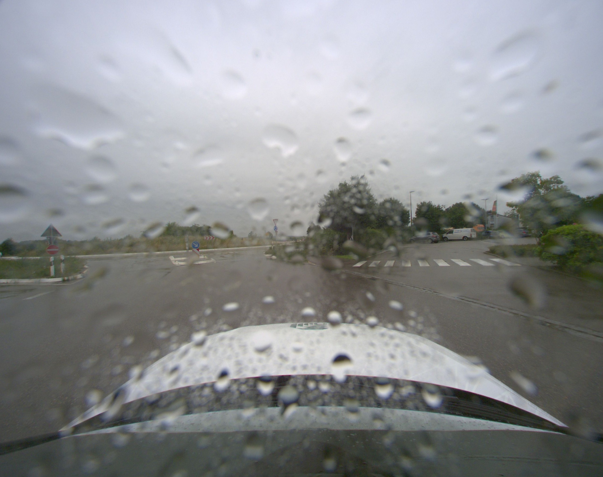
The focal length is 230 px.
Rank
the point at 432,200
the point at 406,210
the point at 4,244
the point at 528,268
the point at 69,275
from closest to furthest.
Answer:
the point at 528,268 → the point at 69,275 → the point at 406,210 → the point at 432,200 → the point at 4,244

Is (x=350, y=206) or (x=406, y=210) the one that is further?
(x=406, y=210)

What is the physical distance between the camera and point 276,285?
7.71 m

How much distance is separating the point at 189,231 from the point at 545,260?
52824 millimetres

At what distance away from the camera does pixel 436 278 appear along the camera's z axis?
756 centimetres

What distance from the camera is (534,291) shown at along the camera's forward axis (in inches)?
213

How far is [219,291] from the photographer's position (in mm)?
7000

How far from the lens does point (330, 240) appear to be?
21.5 meters

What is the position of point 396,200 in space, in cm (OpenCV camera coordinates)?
(1493, -596, 3714)

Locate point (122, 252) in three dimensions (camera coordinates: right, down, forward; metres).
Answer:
(-24.75, 2.00, 30.46)

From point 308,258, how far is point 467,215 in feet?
121

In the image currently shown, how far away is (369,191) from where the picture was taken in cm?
1789

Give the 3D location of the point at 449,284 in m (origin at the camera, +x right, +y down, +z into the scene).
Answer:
(4.28, 1.38, 6.71)

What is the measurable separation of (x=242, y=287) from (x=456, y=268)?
27.6 ft

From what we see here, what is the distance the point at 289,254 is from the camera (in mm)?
17713

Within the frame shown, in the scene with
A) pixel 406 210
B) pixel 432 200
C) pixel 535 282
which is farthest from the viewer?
pixel 432 200

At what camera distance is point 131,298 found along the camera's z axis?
6.75 meters

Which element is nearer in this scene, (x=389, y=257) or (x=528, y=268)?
(x=528, y=268)

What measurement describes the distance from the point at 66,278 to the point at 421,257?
19665 mm

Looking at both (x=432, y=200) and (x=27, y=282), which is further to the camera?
(x=432, y=200)

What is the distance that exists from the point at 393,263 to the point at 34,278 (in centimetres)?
1956

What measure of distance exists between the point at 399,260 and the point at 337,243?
826 centimetres

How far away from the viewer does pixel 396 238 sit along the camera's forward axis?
32.4 metres
